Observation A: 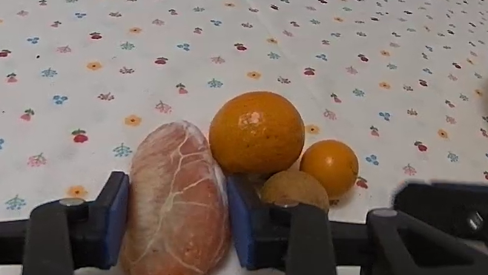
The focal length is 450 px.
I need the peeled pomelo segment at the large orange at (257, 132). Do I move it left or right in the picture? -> right
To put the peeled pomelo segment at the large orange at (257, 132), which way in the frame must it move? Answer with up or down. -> up
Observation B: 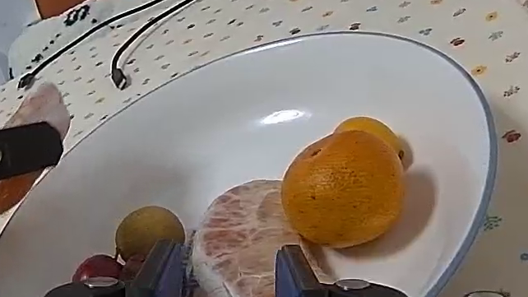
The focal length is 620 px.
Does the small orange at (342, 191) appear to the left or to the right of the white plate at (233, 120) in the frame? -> right
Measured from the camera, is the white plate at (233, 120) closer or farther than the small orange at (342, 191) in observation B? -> farther
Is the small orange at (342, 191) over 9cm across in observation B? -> No.
